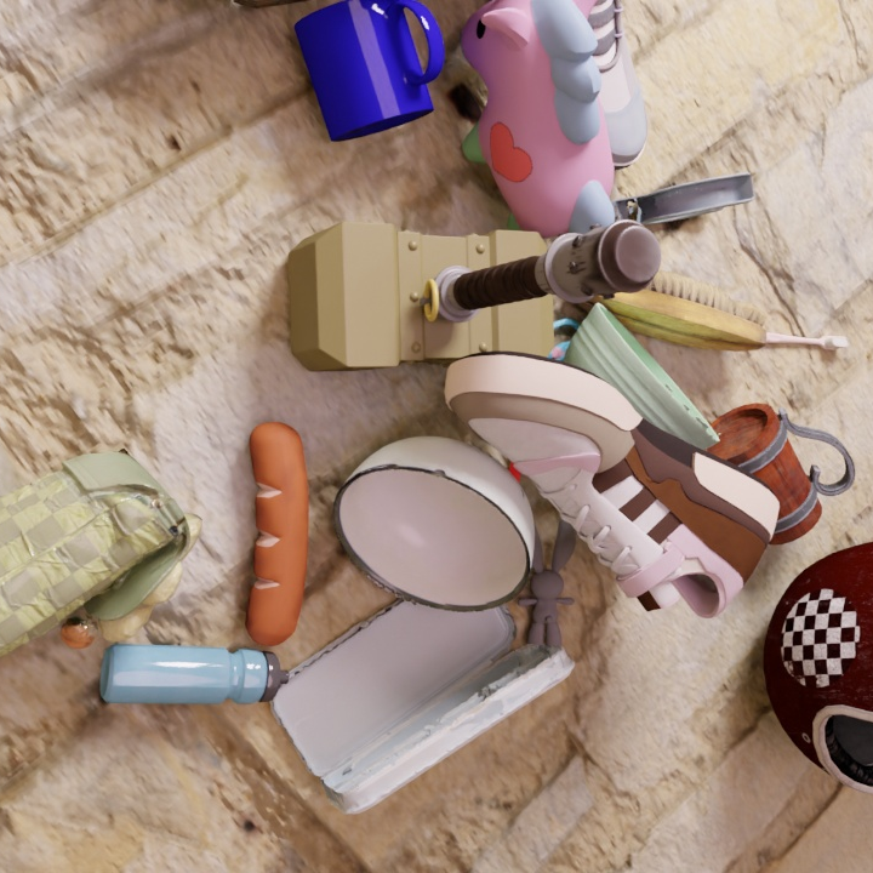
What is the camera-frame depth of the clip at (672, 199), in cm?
95.7
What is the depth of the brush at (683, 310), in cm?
96.9
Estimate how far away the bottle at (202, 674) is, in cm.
79.4
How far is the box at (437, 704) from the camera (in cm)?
84.6
